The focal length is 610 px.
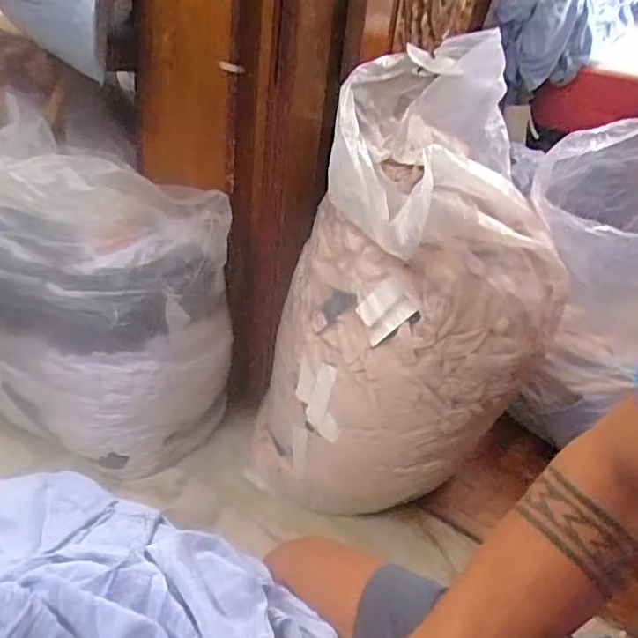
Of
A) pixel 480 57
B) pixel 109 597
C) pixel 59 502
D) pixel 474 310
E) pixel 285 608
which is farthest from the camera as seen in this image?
pixel 480 57

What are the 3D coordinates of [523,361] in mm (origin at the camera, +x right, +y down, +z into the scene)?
(373, 78, 1111)

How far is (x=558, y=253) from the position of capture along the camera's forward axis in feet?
3.661

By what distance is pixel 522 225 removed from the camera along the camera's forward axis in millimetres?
1123

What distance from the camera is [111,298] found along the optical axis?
3.913 ft

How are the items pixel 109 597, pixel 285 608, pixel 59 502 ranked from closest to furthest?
1. pixel 109 597
2. pixel 285 608
3. pixel 59 502

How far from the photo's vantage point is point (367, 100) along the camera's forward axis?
118.4 centimetres

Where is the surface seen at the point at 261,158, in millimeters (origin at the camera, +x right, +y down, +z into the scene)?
(-121, -337, 1279)

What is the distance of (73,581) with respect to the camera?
1.484 ft

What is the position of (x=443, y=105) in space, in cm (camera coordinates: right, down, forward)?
(25.4, -43.5, 124.0)

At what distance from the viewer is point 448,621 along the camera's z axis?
1.294ft

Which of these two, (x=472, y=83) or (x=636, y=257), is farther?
(x=472, y=83)

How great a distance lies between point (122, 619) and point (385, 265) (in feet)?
2.743

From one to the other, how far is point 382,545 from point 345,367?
428 millimetres

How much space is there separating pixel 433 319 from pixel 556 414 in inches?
30.00

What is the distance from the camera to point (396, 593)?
0.562 metres

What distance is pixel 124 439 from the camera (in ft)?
4.242

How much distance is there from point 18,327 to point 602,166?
132.5 centimetres

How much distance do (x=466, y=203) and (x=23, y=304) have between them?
0.864 metres

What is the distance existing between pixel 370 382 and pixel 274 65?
62.1 cm

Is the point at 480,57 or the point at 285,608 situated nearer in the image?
the point at 285,608

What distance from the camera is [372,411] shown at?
46.04 inches
